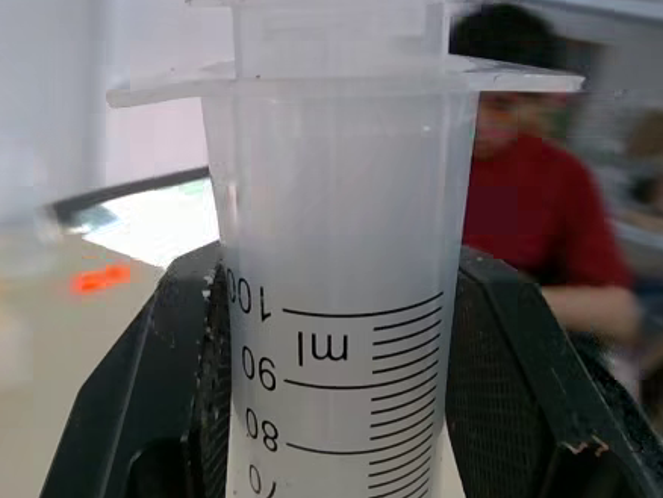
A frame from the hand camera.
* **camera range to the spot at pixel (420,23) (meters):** 0.07
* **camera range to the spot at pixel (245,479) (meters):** 0.09
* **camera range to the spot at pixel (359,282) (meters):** 0.08
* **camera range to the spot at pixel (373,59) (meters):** 0.07
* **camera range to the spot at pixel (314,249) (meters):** 0.07
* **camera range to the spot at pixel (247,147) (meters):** 0.07
